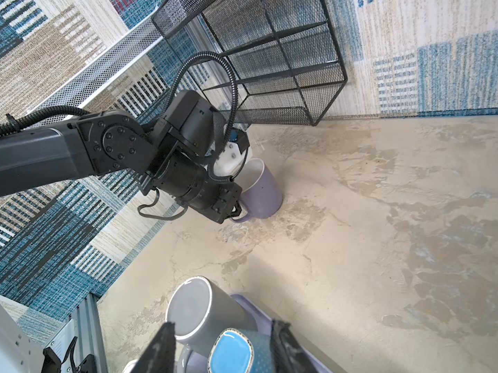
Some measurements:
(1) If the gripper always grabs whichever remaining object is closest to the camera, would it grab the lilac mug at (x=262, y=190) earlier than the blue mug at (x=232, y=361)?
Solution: no
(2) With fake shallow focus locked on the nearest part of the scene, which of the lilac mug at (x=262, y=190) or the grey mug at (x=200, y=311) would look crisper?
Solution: the grey mug
